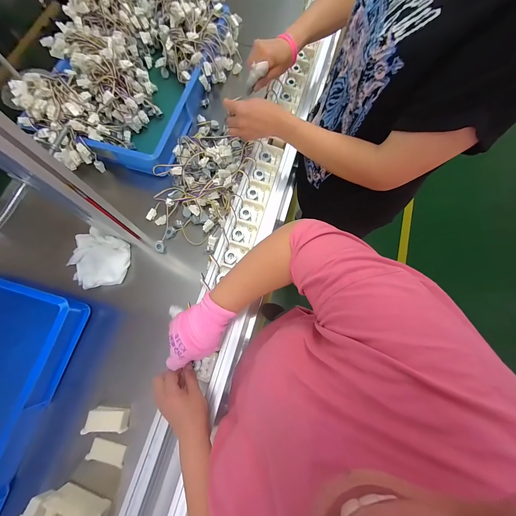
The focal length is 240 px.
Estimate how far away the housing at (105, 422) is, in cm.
50.3
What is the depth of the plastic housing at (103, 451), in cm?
50.5
